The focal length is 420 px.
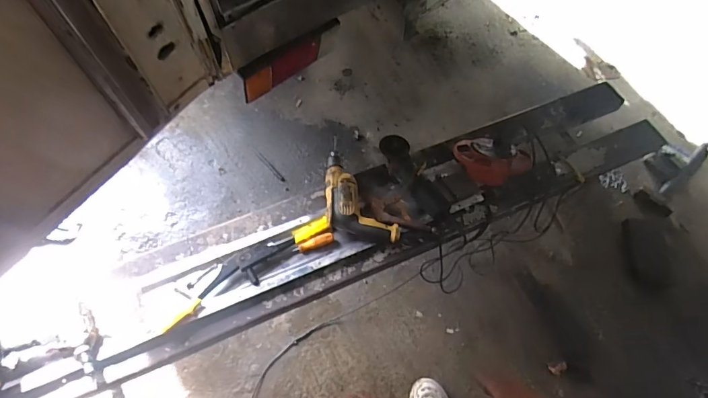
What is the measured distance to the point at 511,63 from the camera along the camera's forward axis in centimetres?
194.5

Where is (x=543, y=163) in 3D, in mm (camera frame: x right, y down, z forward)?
(499, -95, 1099)

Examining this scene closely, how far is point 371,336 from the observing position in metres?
1.42

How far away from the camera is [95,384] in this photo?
882mm

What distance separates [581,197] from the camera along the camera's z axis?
1.58 meters

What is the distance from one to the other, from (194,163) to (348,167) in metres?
0.63

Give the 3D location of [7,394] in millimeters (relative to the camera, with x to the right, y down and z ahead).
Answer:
(-712, 402, 858)

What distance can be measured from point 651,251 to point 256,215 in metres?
1.40

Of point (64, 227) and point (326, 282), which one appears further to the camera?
point (64, 227)

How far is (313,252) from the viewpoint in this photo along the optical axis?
40.87 inches

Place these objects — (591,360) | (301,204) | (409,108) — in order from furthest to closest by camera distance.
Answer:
(409,108) → (591,360) → (301,204)

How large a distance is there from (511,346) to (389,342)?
1.355 feet

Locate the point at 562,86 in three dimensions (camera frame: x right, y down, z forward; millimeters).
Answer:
(935, -506, 1875)

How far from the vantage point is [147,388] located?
4.307 feet

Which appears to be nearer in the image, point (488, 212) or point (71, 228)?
point (488, 212)

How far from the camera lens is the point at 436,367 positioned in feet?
4.58

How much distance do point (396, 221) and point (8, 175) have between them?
768 mm

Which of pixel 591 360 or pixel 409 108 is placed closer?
pixel 591 360

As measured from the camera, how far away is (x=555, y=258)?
59.54 inches

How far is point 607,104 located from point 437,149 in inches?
21.75

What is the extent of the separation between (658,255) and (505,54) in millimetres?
1074

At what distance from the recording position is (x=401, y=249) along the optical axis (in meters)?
1.05

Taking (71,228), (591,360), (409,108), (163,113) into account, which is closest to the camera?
(163,113)
